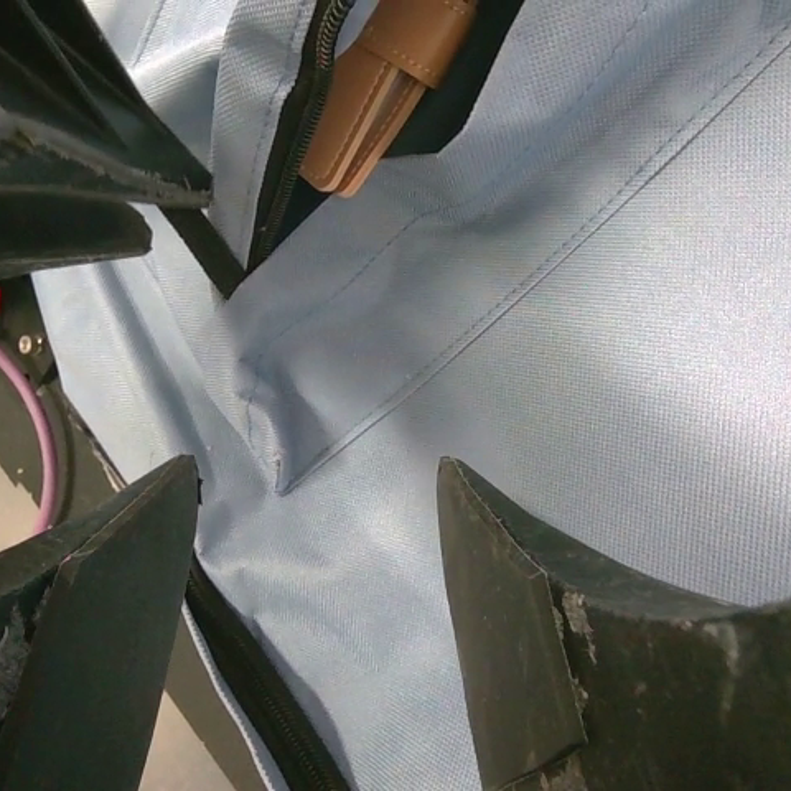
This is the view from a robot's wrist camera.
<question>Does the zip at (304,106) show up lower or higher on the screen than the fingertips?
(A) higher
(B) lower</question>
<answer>(A) higher</answer>
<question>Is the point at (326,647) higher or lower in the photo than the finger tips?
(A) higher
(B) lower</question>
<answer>(B) lower</answer>
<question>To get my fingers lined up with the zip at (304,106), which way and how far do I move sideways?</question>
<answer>left by 0.4 cm</answer>
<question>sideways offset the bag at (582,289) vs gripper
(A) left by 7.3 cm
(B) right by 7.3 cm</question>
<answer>(B) right by 7.3 cm</answer>
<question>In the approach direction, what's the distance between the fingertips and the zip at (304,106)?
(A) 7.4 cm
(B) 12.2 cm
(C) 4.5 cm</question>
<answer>(A) 7.4 cm</answer>
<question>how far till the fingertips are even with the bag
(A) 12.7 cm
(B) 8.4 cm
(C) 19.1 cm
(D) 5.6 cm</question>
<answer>(D) 5.6 cm</answer>
